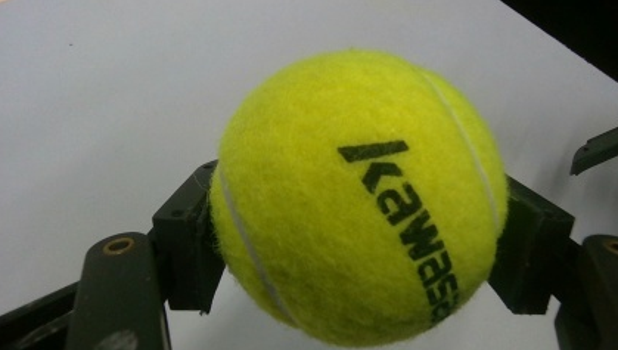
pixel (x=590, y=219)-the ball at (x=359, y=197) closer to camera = the ball at (x=359, y=197)
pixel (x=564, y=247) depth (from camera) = 0.072 meters
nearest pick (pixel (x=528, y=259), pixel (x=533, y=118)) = pixel (x=528, y=259)
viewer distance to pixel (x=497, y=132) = 0.275 meters
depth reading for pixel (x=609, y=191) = 0.279 meters
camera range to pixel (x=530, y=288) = 0.075 meters
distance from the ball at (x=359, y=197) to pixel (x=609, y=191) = 0.352 meters
